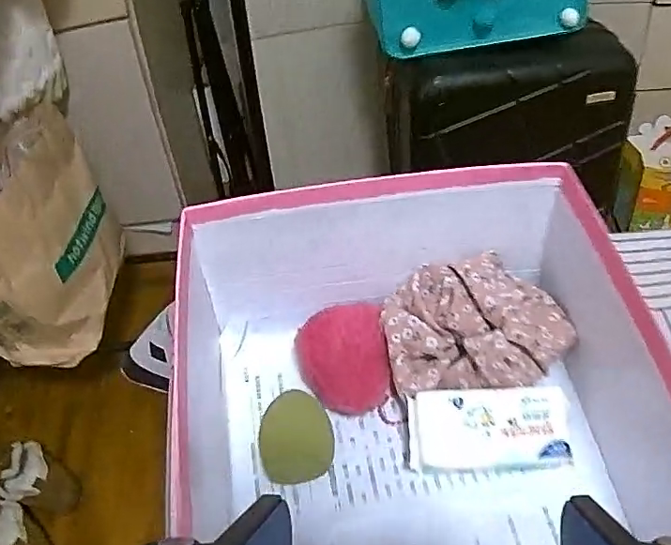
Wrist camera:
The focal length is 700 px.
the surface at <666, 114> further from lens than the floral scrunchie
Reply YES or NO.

YES

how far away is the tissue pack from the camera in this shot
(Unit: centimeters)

It's roughly 34.2 cm from the lens.

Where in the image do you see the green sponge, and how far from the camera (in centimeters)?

<297, 439>, 34.2 cm

